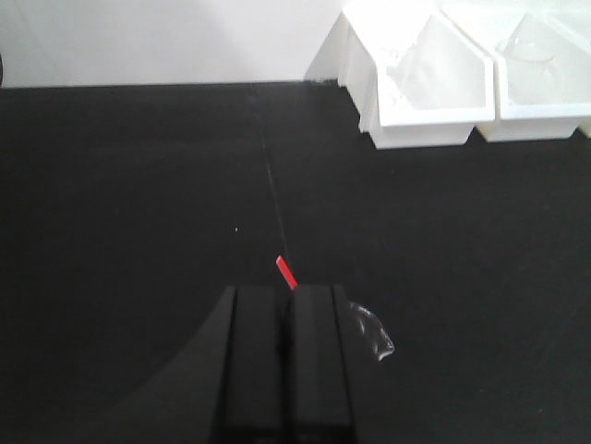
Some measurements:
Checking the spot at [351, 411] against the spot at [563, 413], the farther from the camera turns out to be the spot at [563, 413].
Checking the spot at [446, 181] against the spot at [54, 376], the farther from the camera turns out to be the spot at [446, 181].
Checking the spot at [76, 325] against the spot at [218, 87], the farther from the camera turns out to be the spot at [218, 87].
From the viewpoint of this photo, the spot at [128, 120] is 64.9 cm away.
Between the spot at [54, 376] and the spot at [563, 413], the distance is 40.8 cm.
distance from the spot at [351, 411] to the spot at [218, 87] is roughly 70.0 cm
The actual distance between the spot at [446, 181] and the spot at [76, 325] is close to 44.4 cm.
